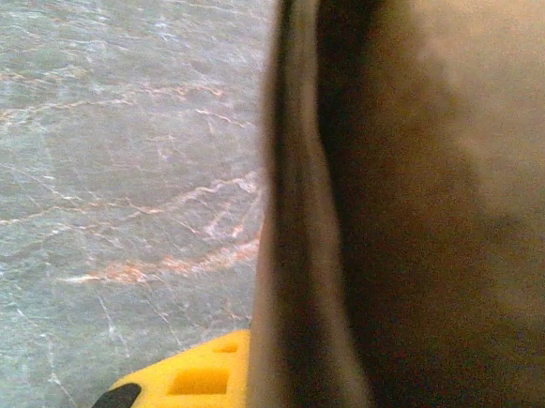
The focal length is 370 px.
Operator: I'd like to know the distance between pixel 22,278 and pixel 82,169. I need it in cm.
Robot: 5.6
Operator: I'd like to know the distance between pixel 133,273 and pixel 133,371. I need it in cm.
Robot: 4.0
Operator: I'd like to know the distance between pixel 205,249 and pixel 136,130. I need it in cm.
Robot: 7.5
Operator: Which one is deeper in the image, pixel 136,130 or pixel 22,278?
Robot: pixel 136,130
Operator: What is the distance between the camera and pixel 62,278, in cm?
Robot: 14.6
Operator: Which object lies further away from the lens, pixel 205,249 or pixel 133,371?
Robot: pixel 205,249
